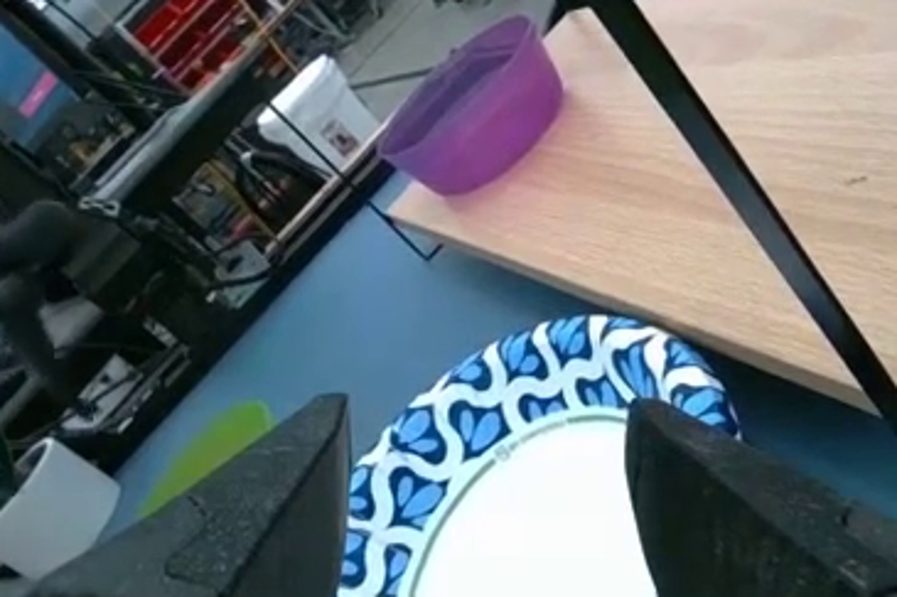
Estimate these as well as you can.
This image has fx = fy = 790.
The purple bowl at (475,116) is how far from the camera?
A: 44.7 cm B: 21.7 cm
A
